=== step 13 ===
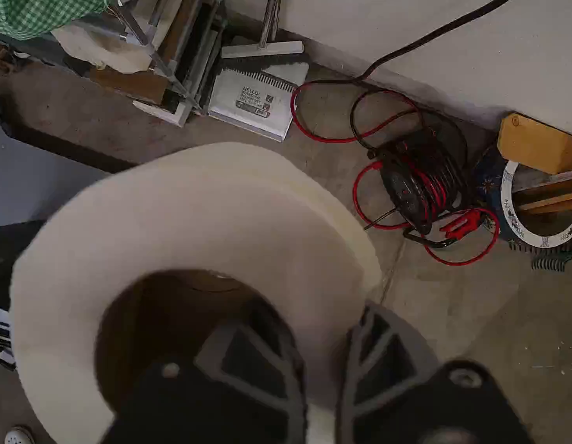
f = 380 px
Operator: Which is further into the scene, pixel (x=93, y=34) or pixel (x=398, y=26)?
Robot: pixel (x=398, y=26)
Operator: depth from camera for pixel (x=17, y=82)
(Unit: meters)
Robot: 1.171
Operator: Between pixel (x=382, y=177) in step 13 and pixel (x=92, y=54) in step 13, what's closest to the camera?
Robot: pixel (x=92, y=54) in step 13
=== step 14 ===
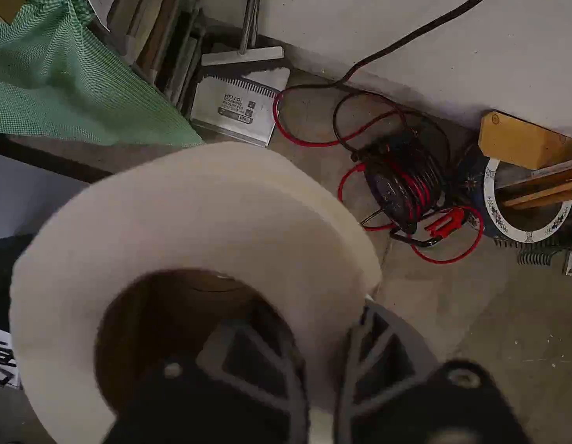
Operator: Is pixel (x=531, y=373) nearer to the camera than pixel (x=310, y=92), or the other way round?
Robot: pixel (x=310, y=92)
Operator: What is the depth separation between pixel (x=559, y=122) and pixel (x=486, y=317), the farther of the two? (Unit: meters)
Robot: 0.431
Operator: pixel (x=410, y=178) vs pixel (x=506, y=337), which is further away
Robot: pixel (x=506, y=337)
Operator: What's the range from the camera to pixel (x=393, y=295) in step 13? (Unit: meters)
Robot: 1.367
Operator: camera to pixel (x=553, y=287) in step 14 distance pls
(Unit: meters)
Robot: 1.481
